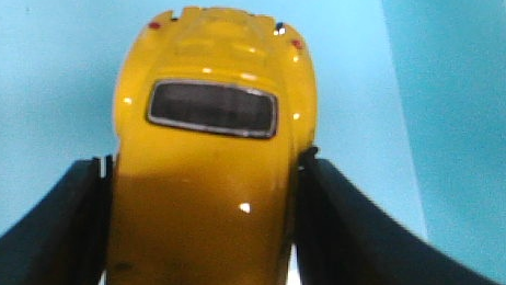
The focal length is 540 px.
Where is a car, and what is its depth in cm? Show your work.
Position in the image: (215, 95)
Edge pixels: (113, 177), (293, 195)
Apparent size = sqrt((293 - 113)**2 + (195 - 177)**2) = 181 px
True size ~ 3.7 cm
Depth = focal length * true size / apparent size = 540 * 3.7 / 181 = 11.0 cm
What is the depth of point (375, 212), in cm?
9.2
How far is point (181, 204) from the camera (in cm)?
10.5
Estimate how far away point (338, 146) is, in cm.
28.1
